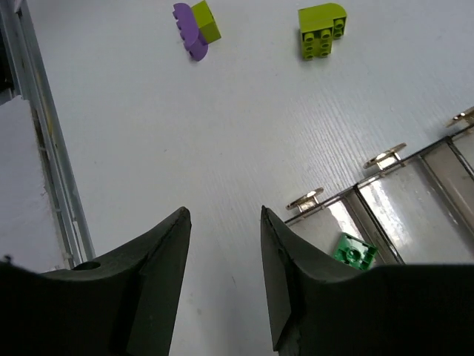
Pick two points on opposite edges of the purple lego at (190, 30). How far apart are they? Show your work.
True span: about 2.3 cm
Opposite edges: (180, 35), (198, 27)
Span in pixels = sqrt((198 - 180)^2 + (35 - 27)^2) = 20 px
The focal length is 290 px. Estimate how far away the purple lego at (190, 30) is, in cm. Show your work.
Distance = focal length * true span / span in pixels = 290 * 2.3 / 20 = 33.4 cm
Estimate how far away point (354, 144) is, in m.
0.301
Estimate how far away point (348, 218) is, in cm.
29.2
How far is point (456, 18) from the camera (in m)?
0.294
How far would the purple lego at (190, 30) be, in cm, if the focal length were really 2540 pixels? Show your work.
Distance = focal length * true span / span in pixels = 2540 * 2.3 / 20 = 292.1 cm
